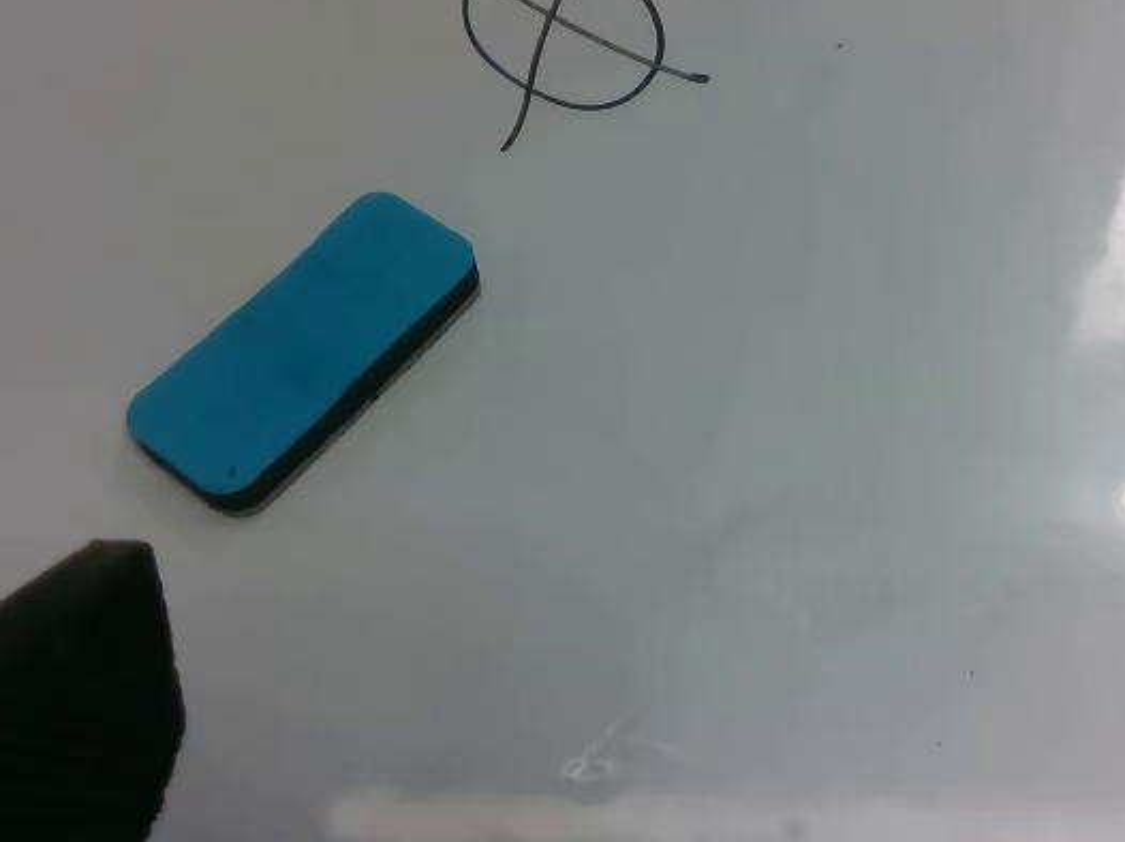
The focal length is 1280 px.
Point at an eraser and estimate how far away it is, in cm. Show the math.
Pixel: (302, 349)
Edge pixels: (176, 475), (437, 223)
Span in pixels = sqrt((437 - 176)^2 + (475 - 223)^2) = 363 px
Physical span ≈ 11.4 cm
Depth = focal length * physical span / span in pixels = 1280 * 11.4 / 363 = 40.2 cm
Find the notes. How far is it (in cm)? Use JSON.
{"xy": [561, 24], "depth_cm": 49.5}
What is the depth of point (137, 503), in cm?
38.9
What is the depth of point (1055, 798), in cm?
33.1
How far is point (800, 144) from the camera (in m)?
0.463
